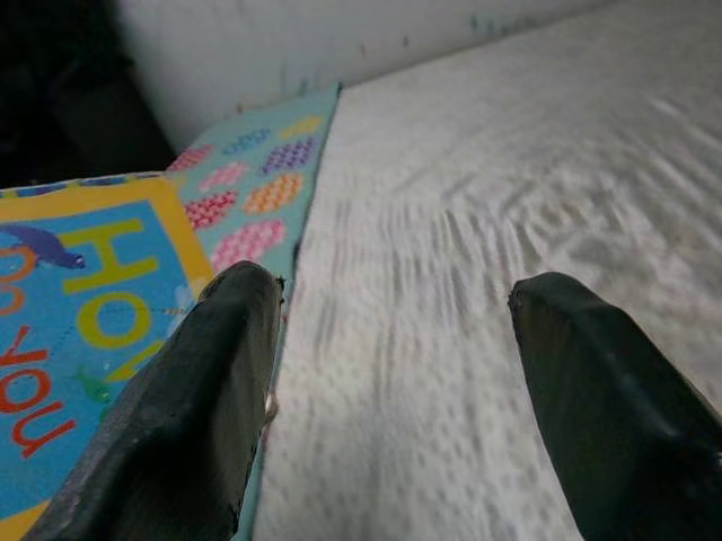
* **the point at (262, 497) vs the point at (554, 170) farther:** The point at (554, 170)
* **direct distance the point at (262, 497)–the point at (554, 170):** 518 mm
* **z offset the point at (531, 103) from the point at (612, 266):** 367 mm
